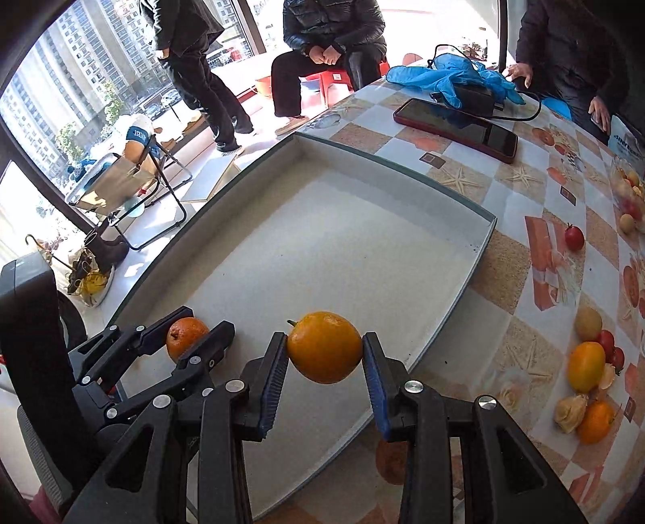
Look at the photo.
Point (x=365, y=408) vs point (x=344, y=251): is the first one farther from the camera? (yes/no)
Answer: no
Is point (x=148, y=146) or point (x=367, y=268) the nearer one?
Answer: point (x=367, y=268)
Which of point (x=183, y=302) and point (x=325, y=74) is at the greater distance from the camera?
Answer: point (x=325, y=74)
